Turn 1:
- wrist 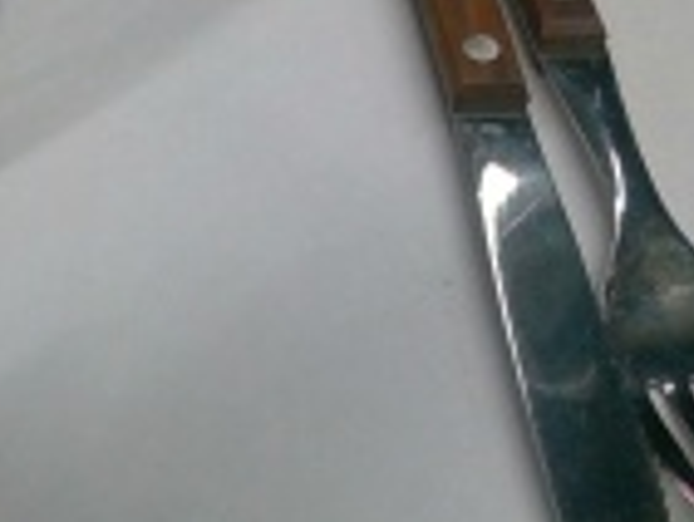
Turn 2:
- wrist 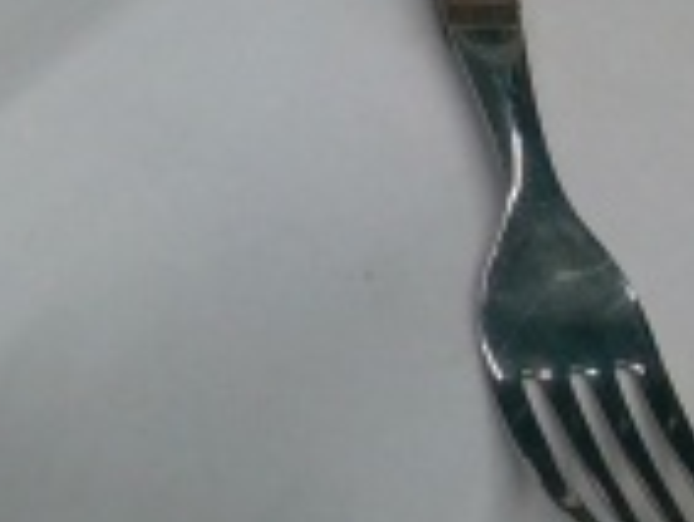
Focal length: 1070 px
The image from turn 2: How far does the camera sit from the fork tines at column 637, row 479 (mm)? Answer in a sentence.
From where the picture was taken, the fork tines at column 637, row 479 are about 137mm away.

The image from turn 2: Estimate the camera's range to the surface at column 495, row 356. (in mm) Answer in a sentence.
The surface at column 495, row 356 is at a depth of 144mm.

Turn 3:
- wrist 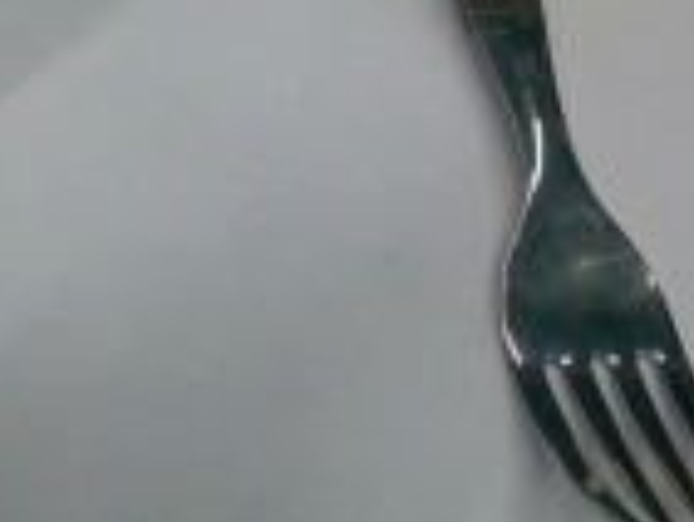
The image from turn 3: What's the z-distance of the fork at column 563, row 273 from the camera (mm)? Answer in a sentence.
Relative to the camera, the fork at column 563, row 273 sits at a depth of 150mm.

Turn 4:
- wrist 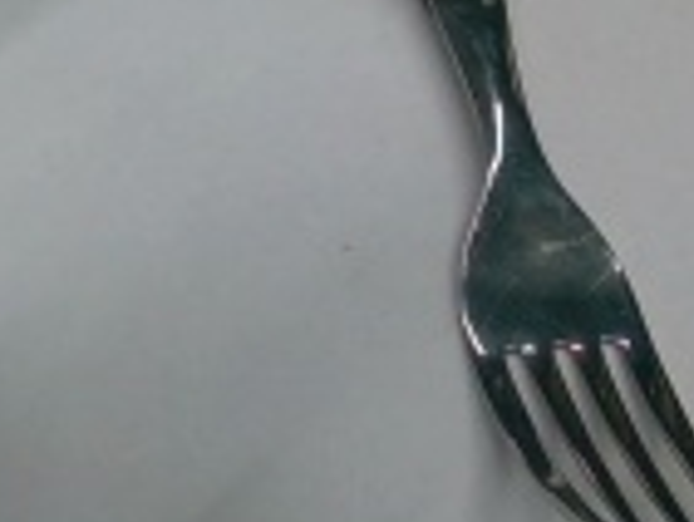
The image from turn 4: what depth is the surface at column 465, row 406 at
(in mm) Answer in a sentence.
Looking through the camera, the surface at column 465, row 406 is about 136mm away.

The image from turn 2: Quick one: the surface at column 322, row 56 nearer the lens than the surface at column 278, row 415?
Nope

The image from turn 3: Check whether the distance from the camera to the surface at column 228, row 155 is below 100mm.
Nope

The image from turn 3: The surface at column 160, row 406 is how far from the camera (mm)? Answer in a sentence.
Along the camera's viewing axis, the surface at column 160, row 406 is 138mm out.

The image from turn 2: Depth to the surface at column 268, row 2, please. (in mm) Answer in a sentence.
The picture puts the surface at column 268, row 2 at a depth of 188mm.

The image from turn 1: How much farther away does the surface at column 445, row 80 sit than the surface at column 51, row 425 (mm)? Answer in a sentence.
With the surface at column 51, row 425 set to zero depth, the surface at column 445, row 80 sits at 35mm.

